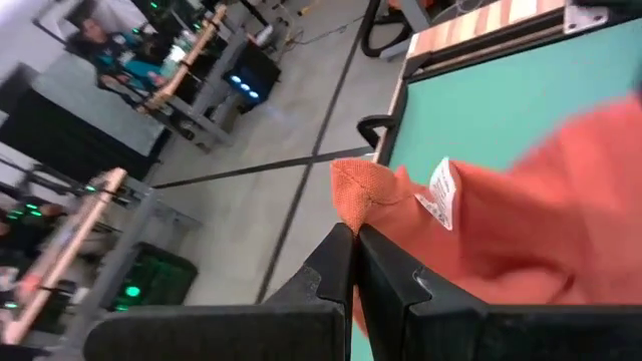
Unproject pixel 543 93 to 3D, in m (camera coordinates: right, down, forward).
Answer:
(0.327, -0.134, 0.479)

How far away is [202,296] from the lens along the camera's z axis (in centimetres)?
236.9

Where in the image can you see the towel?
(351,199)

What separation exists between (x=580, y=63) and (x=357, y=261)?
0.55 m

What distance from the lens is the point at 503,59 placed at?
21.82 inches

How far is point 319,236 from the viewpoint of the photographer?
192.5 centimetres

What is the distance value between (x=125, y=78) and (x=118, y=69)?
0.11m

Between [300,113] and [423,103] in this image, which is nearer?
[423,103]

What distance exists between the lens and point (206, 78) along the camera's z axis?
3261mm

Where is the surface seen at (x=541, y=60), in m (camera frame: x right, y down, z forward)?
(0.341, -0.193, 0.504)

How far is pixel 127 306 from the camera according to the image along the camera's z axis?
7.416ft

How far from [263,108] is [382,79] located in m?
1.64

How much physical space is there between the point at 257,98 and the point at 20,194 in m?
2.25

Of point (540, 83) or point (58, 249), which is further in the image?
point (58, 249)

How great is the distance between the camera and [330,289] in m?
0.06

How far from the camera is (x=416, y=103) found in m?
0.66

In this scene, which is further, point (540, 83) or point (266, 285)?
point (266, 285)

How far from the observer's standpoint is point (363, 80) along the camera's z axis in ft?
8.35
